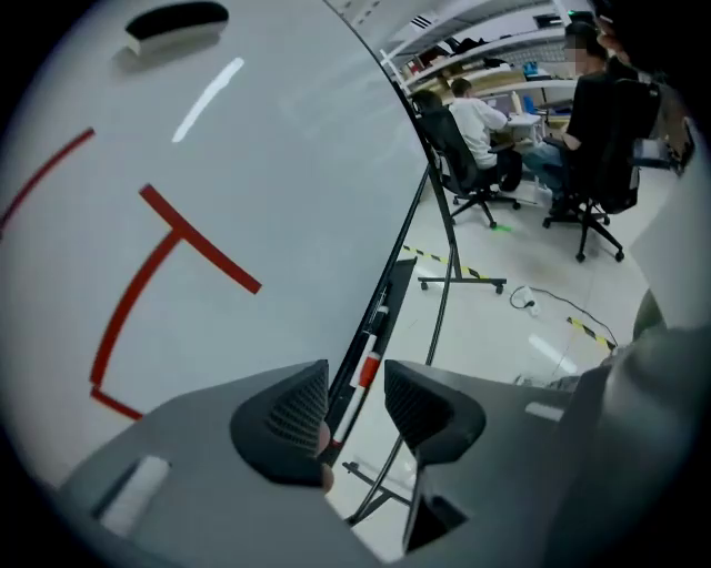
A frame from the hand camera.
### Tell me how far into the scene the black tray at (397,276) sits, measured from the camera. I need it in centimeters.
25.9 cm

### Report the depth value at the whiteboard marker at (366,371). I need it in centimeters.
18.2 cm

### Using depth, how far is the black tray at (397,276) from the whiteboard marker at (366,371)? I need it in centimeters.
14.6 cm

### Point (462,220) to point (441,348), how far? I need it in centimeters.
118.6 cm

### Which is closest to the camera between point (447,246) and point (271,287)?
point (271,287)

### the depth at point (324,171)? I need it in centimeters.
18.0 cm

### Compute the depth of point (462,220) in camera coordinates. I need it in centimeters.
134.1 cm

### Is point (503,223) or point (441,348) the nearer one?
point (441,348)

